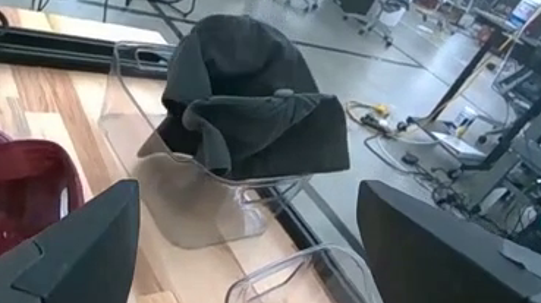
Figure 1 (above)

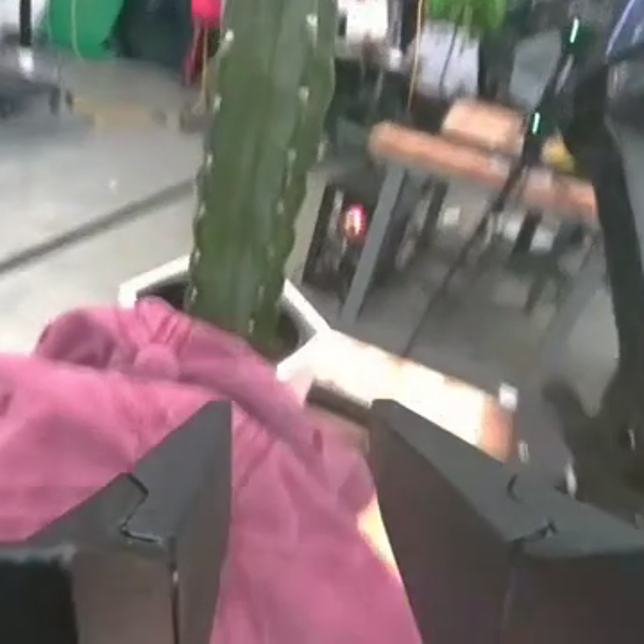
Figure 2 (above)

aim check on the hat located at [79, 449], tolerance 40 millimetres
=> No.
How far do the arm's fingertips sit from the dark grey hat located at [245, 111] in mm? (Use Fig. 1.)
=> 321
